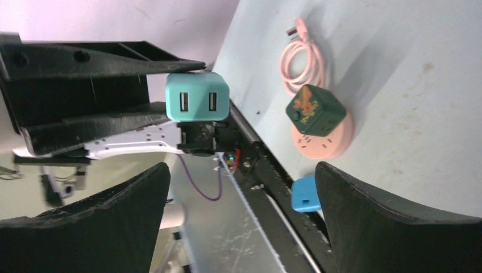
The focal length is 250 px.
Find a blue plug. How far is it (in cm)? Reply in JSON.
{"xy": [196, 90], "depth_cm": 15.2}
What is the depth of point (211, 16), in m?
0.701
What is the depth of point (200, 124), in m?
0.536
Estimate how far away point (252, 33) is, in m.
0.596
